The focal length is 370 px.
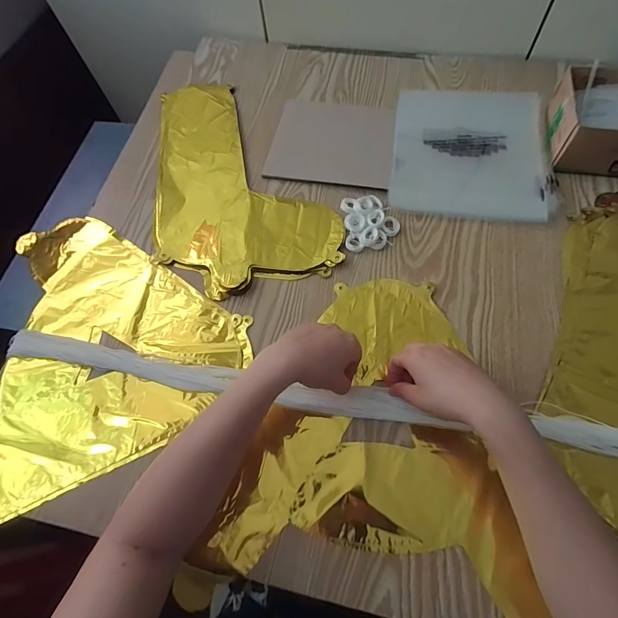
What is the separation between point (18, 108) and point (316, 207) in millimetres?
793

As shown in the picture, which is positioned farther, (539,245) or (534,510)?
(539,245)

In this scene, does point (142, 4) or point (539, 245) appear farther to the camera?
point (142, 4)

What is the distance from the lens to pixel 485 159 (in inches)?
20.59

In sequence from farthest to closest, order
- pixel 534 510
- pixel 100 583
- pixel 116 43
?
pixel 116 43
pixel 534 510
pixel 100 583

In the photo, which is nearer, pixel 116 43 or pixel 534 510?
pixel 534 510

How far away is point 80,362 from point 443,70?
0.721m

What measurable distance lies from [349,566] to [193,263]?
38.4 centimetres

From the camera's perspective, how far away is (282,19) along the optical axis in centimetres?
64.7

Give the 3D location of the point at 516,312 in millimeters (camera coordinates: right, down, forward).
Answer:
(247, 4, 433)

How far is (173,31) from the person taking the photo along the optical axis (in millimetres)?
1136

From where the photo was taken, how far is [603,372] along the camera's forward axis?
0.392 metres

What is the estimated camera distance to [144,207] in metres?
0.540

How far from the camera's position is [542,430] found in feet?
1.218

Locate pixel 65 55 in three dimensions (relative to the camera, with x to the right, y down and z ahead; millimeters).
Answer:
(-575, -598, 862)

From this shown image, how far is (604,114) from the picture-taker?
0.482 meters

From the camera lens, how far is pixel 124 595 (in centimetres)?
26.0

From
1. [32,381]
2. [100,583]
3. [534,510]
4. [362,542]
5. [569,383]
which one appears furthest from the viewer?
[32,381]

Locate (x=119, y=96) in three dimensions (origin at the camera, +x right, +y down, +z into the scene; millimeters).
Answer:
(-521, -584, 1005)

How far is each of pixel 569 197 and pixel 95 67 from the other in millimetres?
1097

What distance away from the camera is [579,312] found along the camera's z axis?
0.425 m

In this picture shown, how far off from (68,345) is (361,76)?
2.040 feet

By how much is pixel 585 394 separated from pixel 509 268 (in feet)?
0.538
